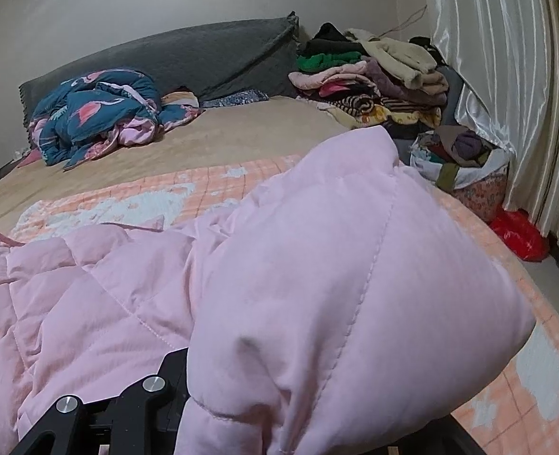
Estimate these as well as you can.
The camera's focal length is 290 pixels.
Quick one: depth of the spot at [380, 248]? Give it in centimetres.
5.3cm.

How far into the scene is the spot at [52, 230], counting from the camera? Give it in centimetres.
49.3cm.

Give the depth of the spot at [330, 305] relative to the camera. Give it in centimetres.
5.1cm.

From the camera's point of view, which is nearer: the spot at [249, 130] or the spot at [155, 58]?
The spot at [249, 130].

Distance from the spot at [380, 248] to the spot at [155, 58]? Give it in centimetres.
220.2cm.

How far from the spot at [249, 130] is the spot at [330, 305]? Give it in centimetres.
107.5cm.

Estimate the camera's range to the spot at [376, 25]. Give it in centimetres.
182.8cm.

